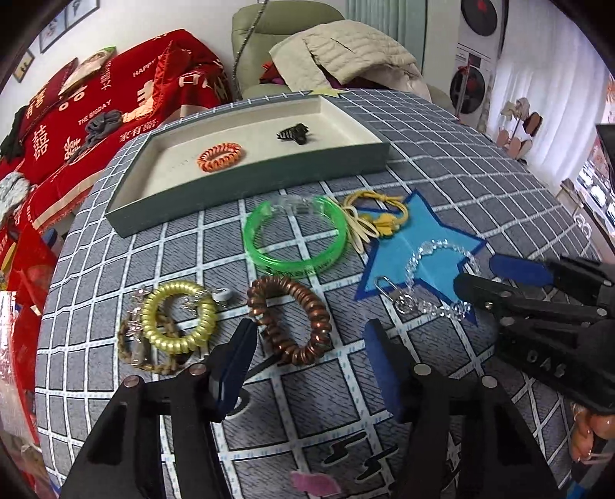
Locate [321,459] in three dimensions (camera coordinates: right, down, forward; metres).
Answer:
(0.006, 0.100, 0.089)

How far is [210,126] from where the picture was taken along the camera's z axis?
0.305 m

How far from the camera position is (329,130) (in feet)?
0.961

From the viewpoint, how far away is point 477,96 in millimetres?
1325

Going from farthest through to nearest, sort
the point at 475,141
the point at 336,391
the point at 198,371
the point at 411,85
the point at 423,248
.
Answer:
the point at 411,85, the point at 475,141, the point at 423,248, the point at 336,391, the point at 198,371

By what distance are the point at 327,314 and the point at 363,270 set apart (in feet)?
0.151

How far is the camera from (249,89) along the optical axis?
2.337 feet

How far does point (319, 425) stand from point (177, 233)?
18.3 cm

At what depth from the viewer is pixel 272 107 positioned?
12.39 inches

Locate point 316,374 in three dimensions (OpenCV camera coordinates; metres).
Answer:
(0.003, 0.060, 0.118)

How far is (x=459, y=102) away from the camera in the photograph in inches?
48.75

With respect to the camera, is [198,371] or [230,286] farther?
[230,286]

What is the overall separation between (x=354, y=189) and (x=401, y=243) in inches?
2.85

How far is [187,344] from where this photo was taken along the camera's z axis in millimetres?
117

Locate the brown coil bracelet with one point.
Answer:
(290,319)

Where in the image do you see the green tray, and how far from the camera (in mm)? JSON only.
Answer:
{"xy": [269, 177], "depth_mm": 197}

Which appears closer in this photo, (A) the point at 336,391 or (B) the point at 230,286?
(A) the point at 336,391

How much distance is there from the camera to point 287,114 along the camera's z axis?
33.0 cm

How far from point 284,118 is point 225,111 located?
9.6 cm
